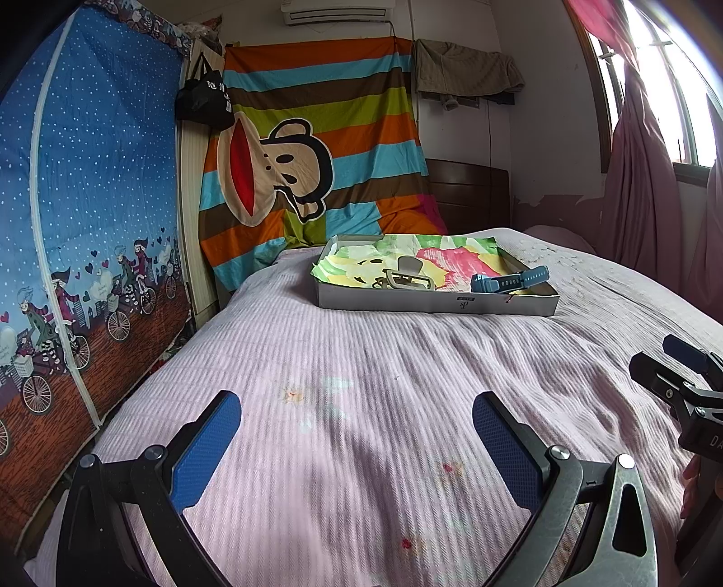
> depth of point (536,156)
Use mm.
1288 millimetres
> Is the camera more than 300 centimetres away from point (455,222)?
no
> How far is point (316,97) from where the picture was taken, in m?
1.312 metres
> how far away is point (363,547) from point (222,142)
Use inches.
65.7 inches
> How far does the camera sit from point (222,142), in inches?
45.9 inches
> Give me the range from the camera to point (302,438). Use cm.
15.4 centimetres
